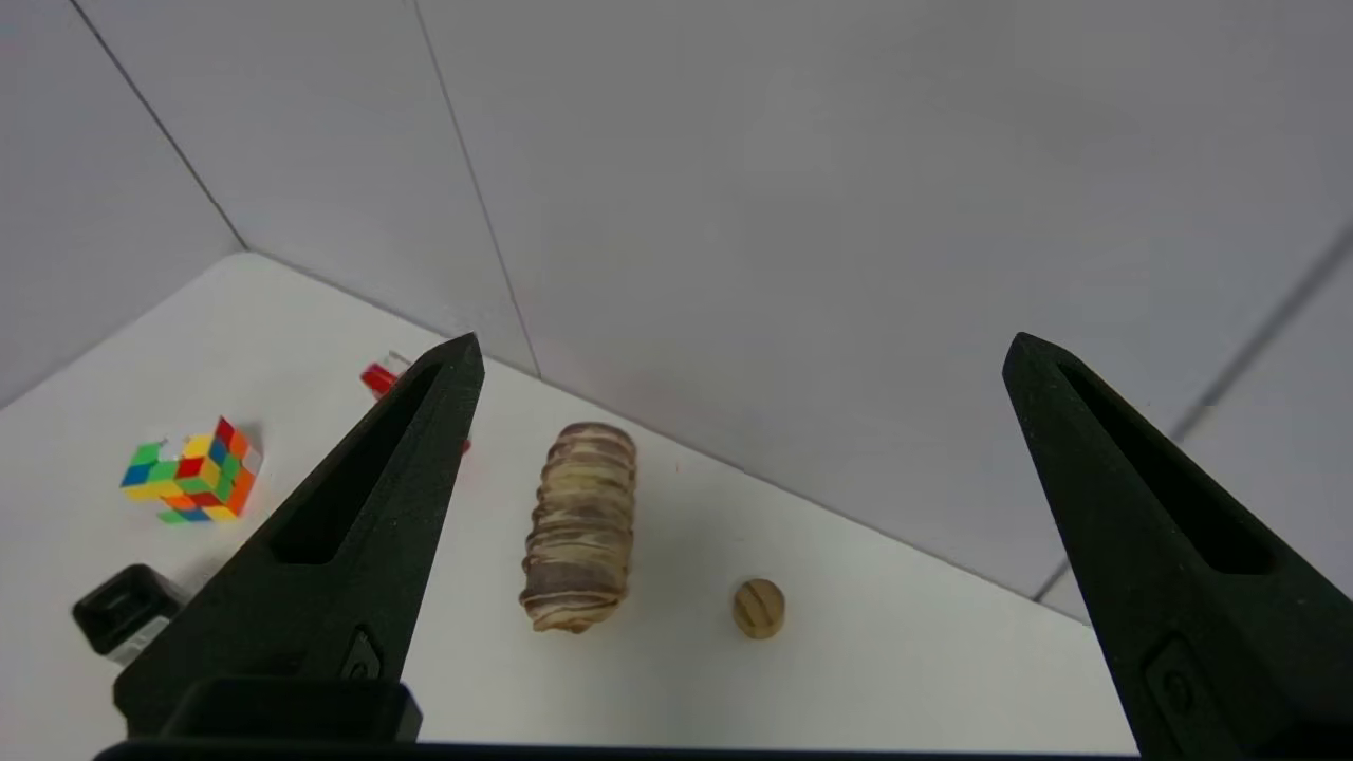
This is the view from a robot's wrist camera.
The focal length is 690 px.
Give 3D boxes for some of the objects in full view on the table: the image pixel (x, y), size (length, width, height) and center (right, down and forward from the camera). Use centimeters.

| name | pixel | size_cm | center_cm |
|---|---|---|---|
| round wooden ball | [759, 605] | [3.1, 3.0, 2.6] | [5.3, 14.8, 43.2] |
| colorful puzzle cube | [212, 477] | [6.4, 6.2, 5.4] | [-35.6, 7.0, 50.9] |

